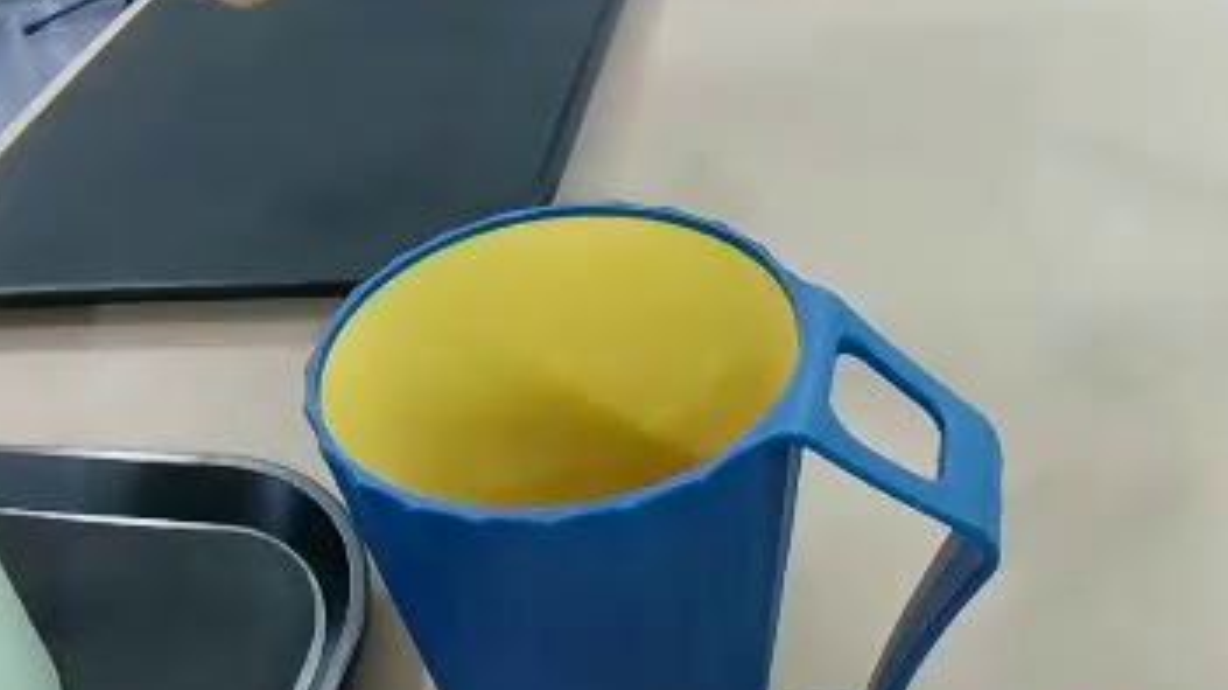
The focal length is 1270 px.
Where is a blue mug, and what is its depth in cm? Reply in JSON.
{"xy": [565, 404], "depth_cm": 24.4}
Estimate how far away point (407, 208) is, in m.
0.443
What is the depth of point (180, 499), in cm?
33.2
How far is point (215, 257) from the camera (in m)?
0.430
